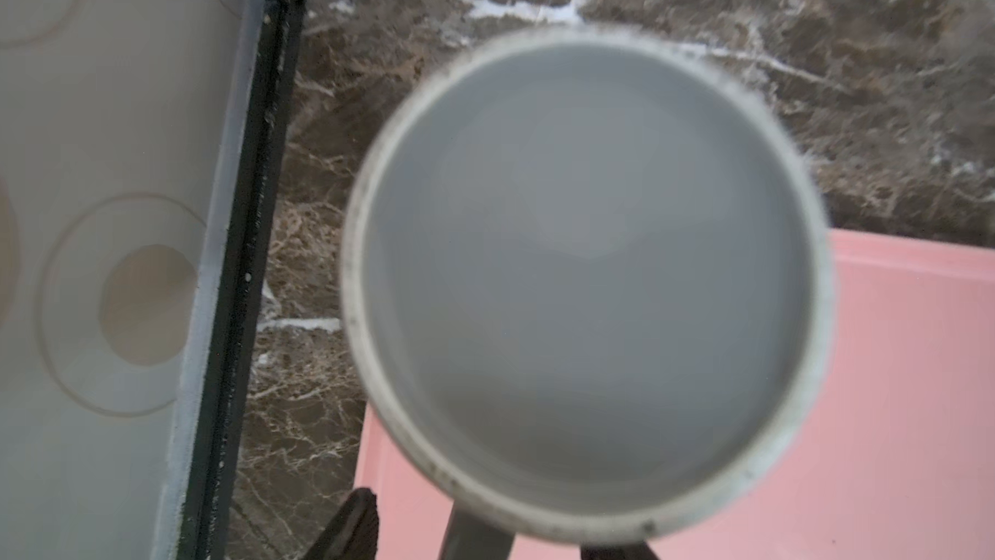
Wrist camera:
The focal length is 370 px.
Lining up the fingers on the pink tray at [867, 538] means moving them sixteen centimetres to the right and seven centimetres down.
